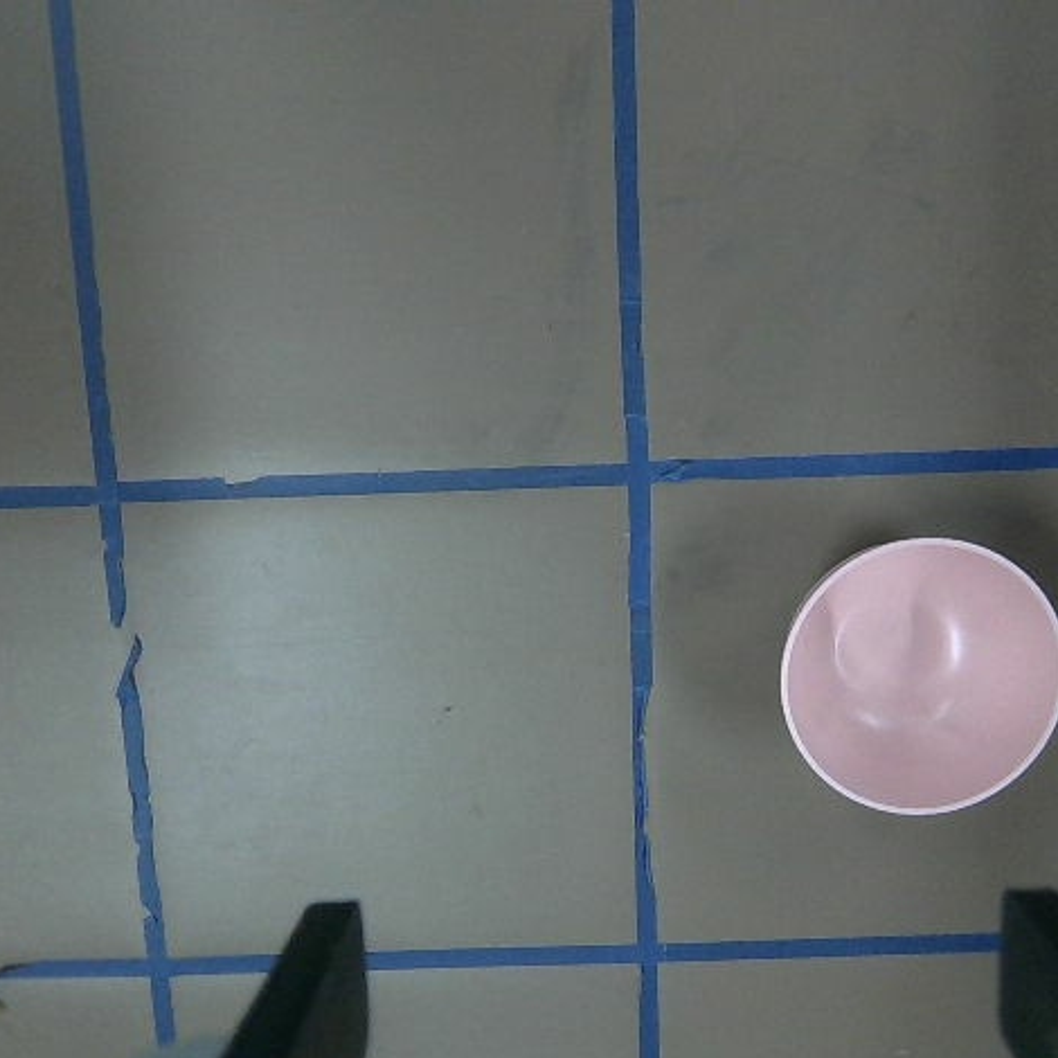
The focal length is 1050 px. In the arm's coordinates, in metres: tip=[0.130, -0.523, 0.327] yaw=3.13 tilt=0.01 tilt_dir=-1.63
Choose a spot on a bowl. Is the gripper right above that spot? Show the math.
Bowl: pixel (926, 662)
Spot straight below the gripper: (631, 600)
Gap right in the picture ≈ 0.135 m
Gap up in the picture ≈ -0.031 m
Picture right, in the arm's axes = (cos(yaw), sin(yaw)) = (cos(3.13), sin(3.13)) = (-1.000, 0.012)
Picture up, in the arm's axes = (-sin(yaw), cos(yaw)) = (-0.012, -1.000)
Move = gap right * picture right + gap up * picture up = 0.135 * (-1.000, 0.012) + (-0.031) * (-0.012, -1.000) = (-0.135, 0.033) m
Goal = tip + move = (0.130, -0.523) + (-0.135, 0.033) = (-0.005, -0.490) m
Distance to move = sqrt((-0.135)^2 + 0.033^2) = 0.139 m
Lined up (within 0.02 m)? 0.139 >= 0.02, so no
